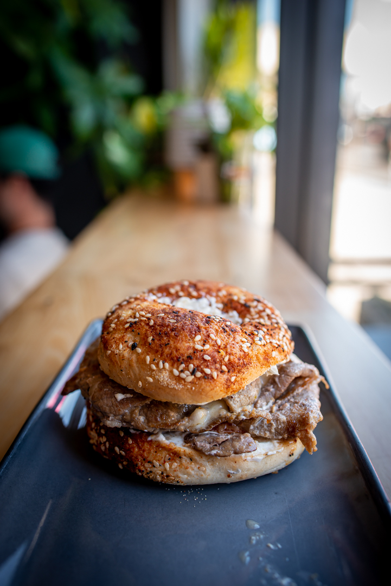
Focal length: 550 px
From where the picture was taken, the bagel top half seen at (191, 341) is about 28.1 centimeters away.
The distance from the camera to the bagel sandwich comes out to 27.0 centimeters.
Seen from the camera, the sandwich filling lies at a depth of 28.6 centimeters.
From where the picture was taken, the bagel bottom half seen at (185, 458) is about 27.7 centimeters away.
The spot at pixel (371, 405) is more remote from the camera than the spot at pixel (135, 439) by 5.8 centimeters.
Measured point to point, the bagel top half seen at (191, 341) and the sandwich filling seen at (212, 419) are 4.3 centimeters apart.
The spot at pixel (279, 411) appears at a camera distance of 29.2 centimeters.
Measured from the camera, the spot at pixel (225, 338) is 28.5 centimeters away.
